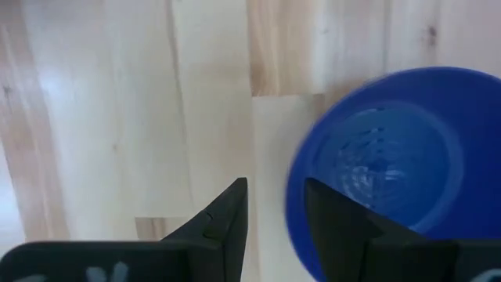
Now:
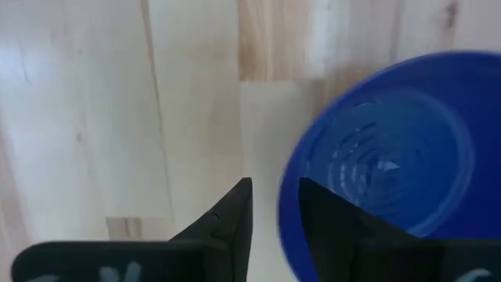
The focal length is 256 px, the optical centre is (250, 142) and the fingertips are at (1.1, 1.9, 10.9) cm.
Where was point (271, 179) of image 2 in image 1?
[278, 181]
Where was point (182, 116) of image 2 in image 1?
[203, 127]
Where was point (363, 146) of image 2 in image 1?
[363, 151]
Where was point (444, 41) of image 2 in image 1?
[427, 58]
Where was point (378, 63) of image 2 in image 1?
[369, 77]
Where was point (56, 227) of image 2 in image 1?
[94, 227]
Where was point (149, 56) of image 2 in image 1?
[176, 75]
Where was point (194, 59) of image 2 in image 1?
[213, 77]
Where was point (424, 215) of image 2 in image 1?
[421, 213]
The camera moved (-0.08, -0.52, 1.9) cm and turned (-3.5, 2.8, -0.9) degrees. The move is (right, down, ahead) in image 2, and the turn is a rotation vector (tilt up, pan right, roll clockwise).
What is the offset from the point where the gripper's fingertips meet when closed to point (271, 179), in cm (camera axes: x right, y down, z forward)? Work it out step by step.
In image 1: (278, 181)
Lens distortion: small
Corrected for the turn = (278, 181) rotated by (3.5, -2.8, 0.9) degrees = (265, 165)
Shift in y = 165 − 179 = -14 px
Pixels from centre = 165 − 142 = 23 px
Depth = (focal length × move down − pixels from centre × move ahead) ÷ shift = (256 × (-0.52) − 23 × 1.9) ÷ (-14) = (-133.12 − 43.7) ÷ (-14) = -176.82 ÷ (-14) = 12.6 cm
Right of the camera = (x − centre x) × depth ÷ focal length = (271 − 250) × 12.6 ÷ 256 = 1.0 cm
Down from the camera = (y − centre y) × depth ÷ focal length = (179 − 142) × 12.6 ÷ 256 = 1.8 cm
From the fingertips = (right, down, depth) − fingertips = (1.0, 1.8, 12.6) − (1.1, 1.9, 10.9) = (-0.1, -0.1, 1.7) cm
Would closing now pinch that exact spot? no
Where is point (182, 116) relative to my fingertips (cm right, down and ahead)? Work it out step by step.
In image 1: (203, 127)
Lens distortion: small
Corrected for the turn = (203, 127) rotated by (3.5, -2.8, 0.9) degrees = (190, 110)
Shift in x = 190 − 182 = 8 px, too small to triangulate
Estimated depth ≈ 13.0 cm
Right of the camera = (x − centre x) × depth ÷ focal length = (182 − 250) × 13.0 ÷ 256 = -3.5 cm
Down from the camera = (y − centre y) × depth ÷ focal length = (116 − 142) × 13.0 ÷ 256 = -1.3 cm
From the fingertips = (right, down, depth) − fingertips = (-3.5, -1.3, 13.0) − (1.1, 1.9, 10.9) = (-4.6, -3.2, 2.1) cm
Would closing now pinch that exact spot? no
